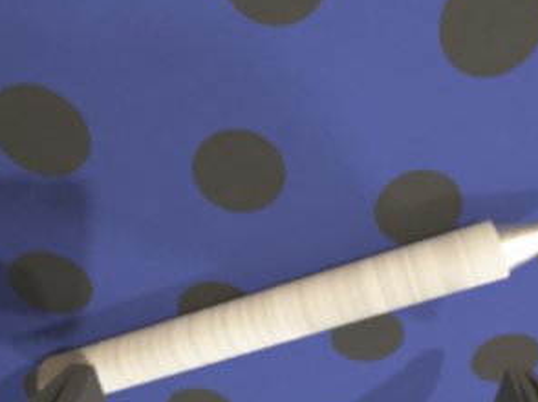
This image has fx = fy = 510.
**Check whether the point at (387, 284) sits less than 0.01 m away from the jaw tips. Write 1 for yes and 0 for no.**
0

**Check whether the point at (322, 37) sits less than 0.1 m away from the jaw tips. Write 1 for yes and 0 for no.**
1

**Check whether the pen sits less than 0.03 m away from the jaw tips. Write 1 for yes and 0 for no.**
1

